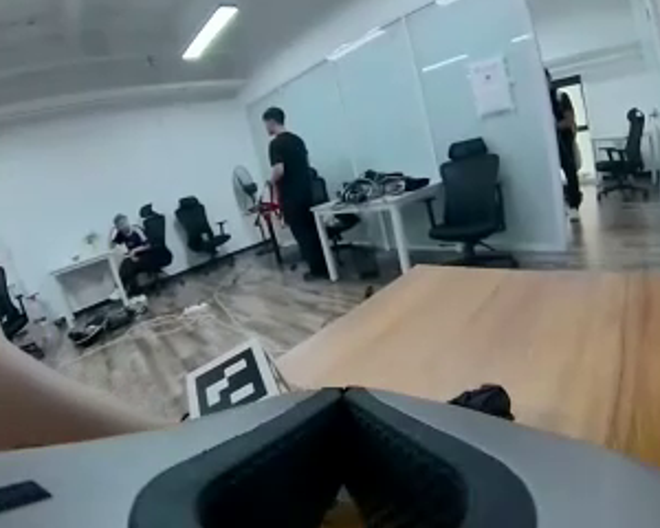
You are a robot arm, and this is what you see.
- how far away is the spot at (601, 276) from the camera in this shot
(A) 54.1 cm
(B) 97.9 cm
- A
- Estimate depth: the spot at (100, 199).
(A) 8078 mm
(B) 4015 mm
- B
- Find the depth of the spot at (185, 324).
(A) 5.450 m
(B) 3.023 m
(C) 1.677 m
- B
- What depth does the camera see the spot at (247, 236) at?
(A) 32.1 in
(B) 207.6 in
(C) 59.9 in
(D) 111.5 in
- B
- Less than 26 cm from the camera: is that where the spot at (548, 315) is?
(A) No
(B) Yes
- A
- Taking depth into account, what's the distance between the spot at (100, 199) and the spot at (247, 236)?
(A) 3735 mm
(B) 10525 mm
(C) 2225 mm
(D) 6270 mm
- C
